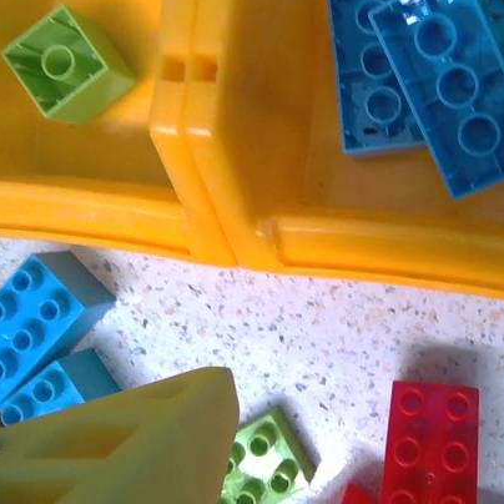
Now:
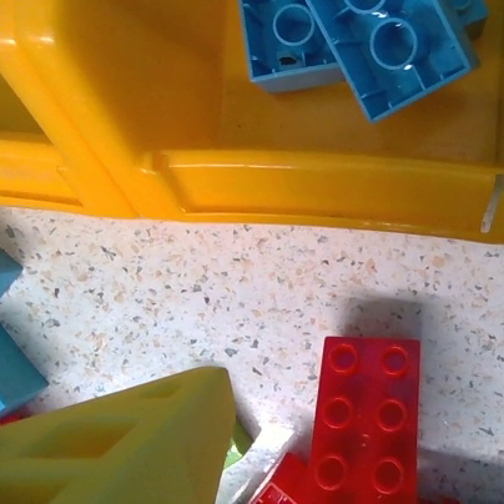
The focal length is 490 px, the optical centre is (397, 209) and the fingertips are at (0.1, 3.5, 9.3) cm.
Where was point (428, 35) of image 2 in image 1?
out of view
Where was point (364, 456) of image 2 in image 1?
[430, 493]
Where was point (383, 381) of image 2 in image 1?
[447, 425]
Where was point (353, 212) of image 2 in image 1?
[429, 274]
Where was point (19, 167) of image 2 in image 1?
[141, 220]
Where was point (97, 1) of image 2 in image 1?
[240, 97]
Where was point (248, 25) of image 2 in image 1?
[343, 104]
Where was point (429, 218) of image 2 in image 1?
[496, 283]
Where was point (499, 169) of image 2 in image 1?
out of view
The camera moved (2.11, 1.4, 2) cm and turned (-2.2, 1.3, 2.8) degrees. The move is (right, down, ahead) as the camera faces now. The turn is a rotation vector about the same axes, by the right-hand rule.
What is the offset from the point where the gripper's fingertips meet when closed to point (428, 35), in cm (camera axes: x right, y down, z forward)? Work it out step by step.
Same point in image 1: out of view, so can't triangulate
Estimated depth ≈ 12.7 cm
Right of the camera = (x - centre x) · depth / focal length = (428 - 397) · 12.7 / 490 = 0.8 cm
Down from the camera = (y - centre y) · depth / focal length = (35 - 209) · 12.7 / 490 = -4.5 cm
From the fingertips = (right, down, depth) - fingertips = (0.8, -4.5, 12.7) - (0.1, 3.5, 9.3) = (0.7, -8.0, 3.4) cm
Between the fingers? no
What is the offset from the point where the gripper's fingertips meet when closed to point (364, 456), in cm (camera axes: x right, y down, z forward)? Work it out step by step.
Same point in image 1: (430, 493)
Lens distortion: small
Corrected for the turn = (430, 493) rotated by (2.2, -1.3, -2.8) degrees = (431, 466)
Disparity in x = 431 - 364 = 67 px
Pixels from centre = 431 - 397 = 34 px
Depth = (focal length · move right - pixels from centre · move ahead) / disparity = (490 · 2.11 - 34 · 2) / 67 = (1033.9 - 68) / 67 = 965.9 / 67 = 14.4 cm
Right of the camera = (x - centre x) · depth / focal length = (364 - 397) · 14.4 / 490 = -1.0 cm
Down from the camera = (y - centre y) · depth / focal length = (456 - 209) · 14.4 / 490 = 7.3 cm
From the fingertips = (right, down, depth) - fingertips = (-1.0, 7.3, 14.4) - (0.1, 3.5, 9.3) = (-1.1, 3.8, 5.1) cm
Between the fingers? no
